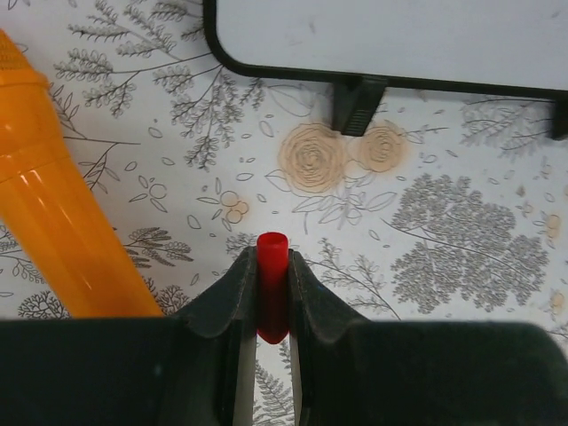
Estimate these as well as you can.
> Depth to the spot at pixel (51, 116), please.
[1] 14.0 centimeters
[2] 28.9 centimeters
[3] 59.5 centimeters
[4] 6.8 centimeters
[1]
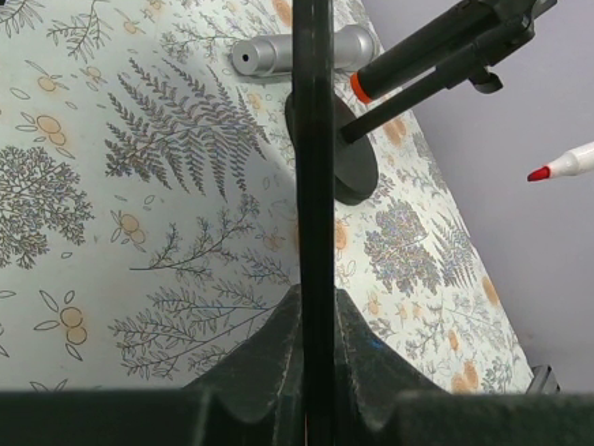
> Depth to the spot at pixel (245, 131), please.
[1] 39.1 centimeters
[2] 59.4 centimeters
[1]
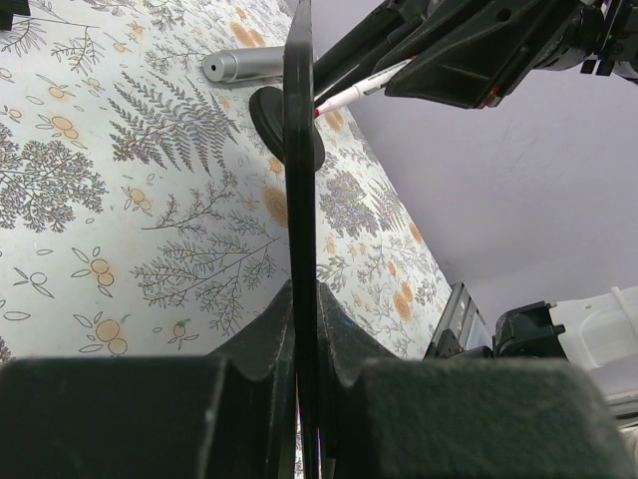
> Depth to the spot at pixel (346, 210), please.
[1] 80.1 centimeters
[2] 203.2 centimeters
[3] 127.6 centimeters
[4] 50.3 centimeters
[4]
